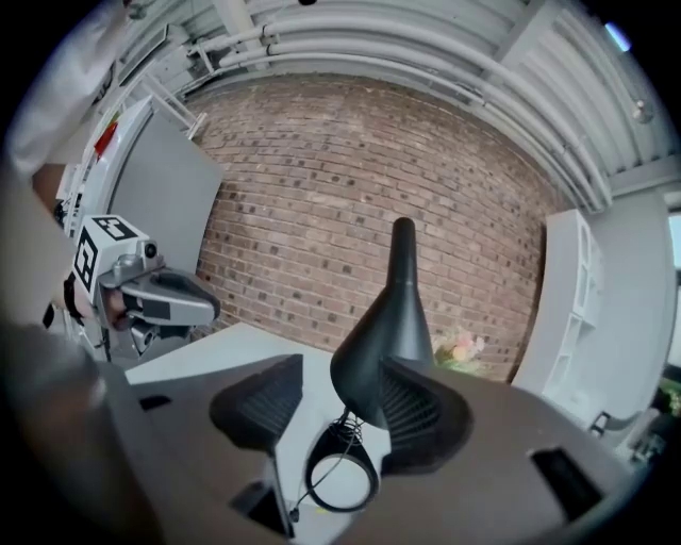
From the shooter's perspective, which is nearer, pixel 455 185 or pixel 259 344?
pixel 259 344

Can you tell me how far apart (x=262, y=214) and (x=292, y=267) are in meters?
0.319

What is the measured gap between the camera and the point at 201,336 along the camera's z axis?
2.518 feet

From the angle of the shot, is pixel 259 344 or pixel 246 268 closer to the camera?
pixel 259 344

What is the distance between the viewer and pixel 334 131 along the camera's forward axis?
0.727 metres

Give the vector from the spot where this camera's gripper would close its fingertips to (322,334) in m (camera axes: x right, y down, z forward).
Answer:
(-0.077, 0.244, 0.636)

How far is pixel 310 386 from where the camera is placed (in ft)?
1.550

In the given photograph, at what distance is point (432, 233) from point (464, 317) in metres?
0.485

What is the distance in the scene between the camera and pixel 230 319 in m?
0.756

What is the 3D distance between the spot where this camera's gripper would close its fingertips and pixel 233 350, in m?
0.626

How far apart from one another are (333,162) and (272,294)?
0.732 meters

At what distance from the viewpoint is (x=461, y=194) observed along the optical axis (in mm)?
717

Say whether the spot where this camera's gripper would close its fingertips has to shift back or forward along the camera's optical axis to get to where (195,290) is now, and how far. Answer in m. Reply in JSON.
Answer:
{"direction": "forward", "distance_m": 0.029}

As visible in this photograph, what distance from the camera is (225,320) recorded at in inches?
29.80

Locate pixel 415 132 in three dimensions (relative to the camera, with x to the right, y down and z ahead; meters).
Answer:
(0.441, -0.825, 0.717)

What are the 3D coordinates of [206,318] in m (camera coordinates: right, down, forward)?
(-0.134, 0.046, 0.132)

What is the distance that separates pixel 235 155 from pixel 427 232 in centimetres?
118.0

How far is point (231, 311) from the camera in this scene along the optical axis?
2.477 feet

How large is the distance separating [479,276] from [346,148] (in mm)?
993

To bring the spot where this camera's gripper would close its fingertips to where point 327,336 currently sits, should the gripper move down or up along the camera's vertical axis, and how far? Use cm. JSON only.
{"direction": "down", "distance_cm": 25.5}

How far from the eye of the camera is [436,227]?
72.3 cm

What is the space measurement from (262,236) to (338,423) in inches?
31.52

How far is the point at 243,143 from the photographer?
74.7 cm

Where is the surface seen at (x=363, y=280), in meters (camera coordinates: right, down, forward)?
(0.106, 0.035, 0.734)
